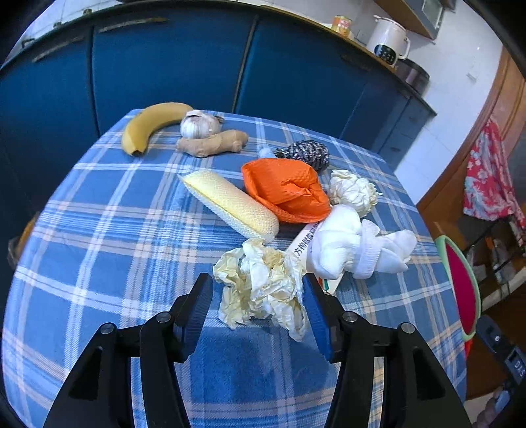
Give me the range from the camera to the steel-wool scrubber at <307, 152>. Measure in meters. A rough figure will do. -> about 0.23 meters
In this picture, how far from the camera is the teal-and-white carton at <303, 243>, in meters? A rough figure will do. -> about 0.16 meters
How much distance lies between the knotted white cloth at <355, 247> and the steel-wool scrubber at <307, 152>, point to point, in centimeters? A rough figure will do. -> about 14 centimeters
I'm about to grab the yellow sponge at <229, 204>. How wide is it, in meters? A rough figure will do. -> about 0.03 meters
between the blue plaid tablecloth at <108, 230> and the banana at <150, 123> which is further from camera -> the banana
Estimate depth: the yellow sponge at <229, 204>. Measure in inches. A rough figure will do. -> about 6 inches
